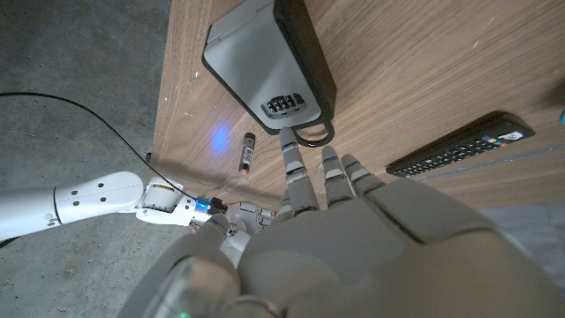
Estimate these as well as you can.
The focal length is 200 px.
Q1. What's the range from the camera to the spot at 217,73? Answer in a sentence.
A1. The z-distance from the camera to the spot at 217,73 is 17.8 centimeters.

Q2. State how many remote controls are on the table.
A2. One

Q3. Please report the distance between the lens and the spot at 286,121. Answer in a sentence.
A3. The estimated depth of the spot at 286,121 from the camera is 22.4 centimeters.

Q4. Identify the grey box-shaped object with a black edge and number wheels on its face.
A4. It is a combination lock box.

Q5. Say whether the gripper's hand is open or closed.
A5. Open

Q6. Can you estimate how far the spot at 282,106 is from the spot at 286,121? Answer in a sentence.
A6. The 3D distance between the spot at 286,121 and the spot at 282,106 comes to 2.1 centimeters.

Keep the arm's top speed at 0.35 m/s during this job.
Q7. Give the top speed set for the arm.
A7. 0.35 m/s

